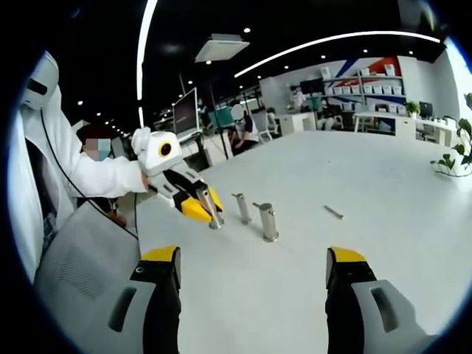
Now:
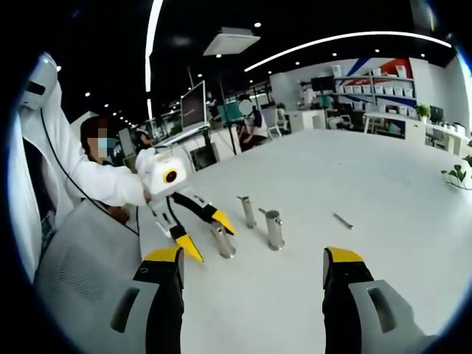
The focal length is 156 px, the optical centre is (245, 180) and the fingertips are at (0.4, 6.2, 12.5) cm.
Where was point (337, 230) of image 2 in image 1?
[328, 221]
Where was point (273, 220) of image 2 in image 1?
[267, 212]
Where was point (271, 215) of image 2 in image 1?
[264, 207]
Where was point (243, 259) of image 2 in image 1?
[240, 253]
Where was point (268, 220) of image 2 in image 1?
[262, 212]
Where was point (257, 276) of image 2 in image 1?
[253, 267]
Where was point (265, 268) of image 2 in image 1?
[261, 259]
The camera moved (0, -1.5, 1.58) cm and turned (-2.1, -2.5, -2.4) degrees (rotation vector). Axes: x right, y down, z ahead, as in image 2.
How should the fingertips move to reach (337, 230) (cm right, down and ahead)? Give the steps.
Same point in image 1: (328, 221)
Lens distortion: too large to triangulate
Depth by eye: about 21.9 cm
Right of the camera: about 15.3 cm
Down from the camera: about 8.4 cm
Offset = (right, down, depth) - fingertips = (15.3, 8.4, 21.9) - (0.4, 6.2, 12.5) = (14.9, 2.2, 9.4) cm
Would the fingertips close on that exact spot? no
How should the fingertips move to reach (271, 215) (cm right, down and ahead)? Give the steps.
Same point in image 1: (264, 207)
Lens distortion: small
With the camera's turn undone = (264, 207) rotated by (2.1, 2.5, 2.4) degrees = (270, 202)
Shift in y = 202 - 215 = -13 px
Pixels from centre = 202 - 180 = 22 px
Depth = (focal length * move down - pixels from centre * move ahead) / shift = (156 * (-1.5) - 22 * 1.58) / (-13) = (-234 - 34.76) / (-13) = -268.76 / (-13) = 20.7 cm
Right of the camera: about 3.4 cm
Down from the camera: about 4.8 cm
Offset = (right, down, depth) - fingertips = (3.4, 4.8, 20.7) - (0.4, 6.2, 12.5) = (3.0, -1.4, 8.2) cm
Would the fingertips close on that exact spot? no
